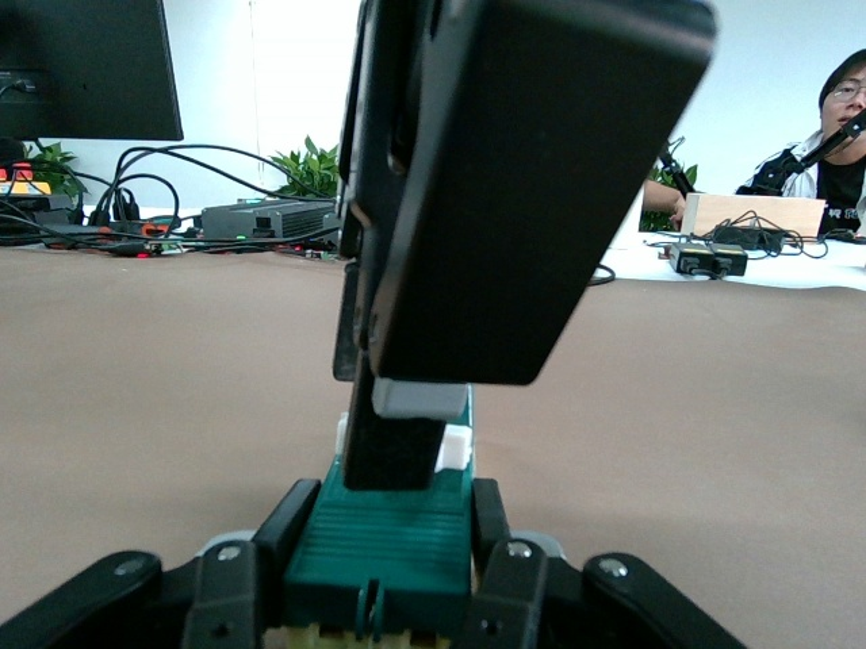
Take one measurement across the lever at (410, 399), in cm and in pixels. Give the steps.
True span ≈ 2.2 cm
Edge pixels: (371, 396), (464, 405)
Span in pixels = √((464 - 371)² + (405 - 396)²) = 93 px
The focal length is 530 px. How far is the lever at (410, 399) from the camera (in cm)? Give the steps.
Depth = focal length · true span / span in pixels = 530 · 2.2 / 93 = 12.5 cm
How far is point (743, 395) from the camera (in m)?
0.300
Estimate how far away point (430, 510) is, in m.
0.137
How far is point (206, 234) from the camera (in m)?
0.738
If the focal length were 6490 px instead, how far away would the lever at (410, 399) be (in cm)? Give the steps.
Depth = focal length · true span / span in pixels = 6490 · 2.2 / 93 = 153.5 cm
